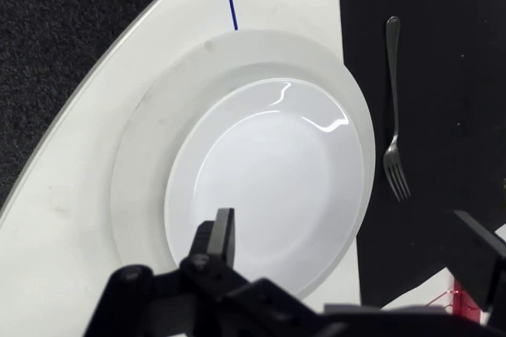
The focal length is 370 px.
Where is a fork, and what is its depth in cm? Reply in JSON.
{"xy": [393, 88], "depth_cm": 37.3}
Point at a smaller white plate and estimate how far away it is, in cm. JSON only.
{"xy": [272, 172], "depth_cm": 31.3}
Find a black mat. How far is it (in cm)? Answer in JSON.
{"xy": [447, 78], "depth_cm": 42.1}
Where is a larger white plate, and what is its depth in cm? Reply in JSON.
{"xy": [138, 149], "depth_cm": 24.1}
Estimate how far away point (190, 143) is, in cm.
25.9
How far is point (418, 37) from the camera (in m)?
0.381
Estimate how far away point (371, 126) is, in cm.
34.6
